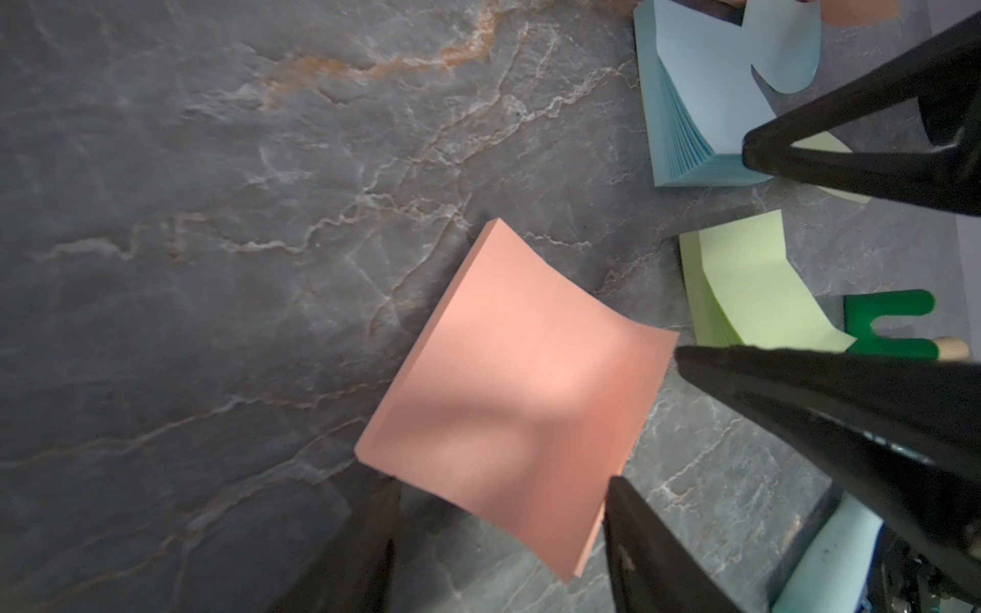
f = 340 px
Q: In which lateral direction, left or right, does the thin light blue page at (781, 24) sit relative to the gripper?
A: Looks like right.
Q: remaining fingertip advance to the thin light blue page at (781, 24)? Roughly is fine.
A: Roughly 0.21 m.
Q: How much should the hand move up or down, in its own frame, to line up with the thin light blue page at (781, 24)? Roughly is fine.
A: The gripper should go 0.14 m up.
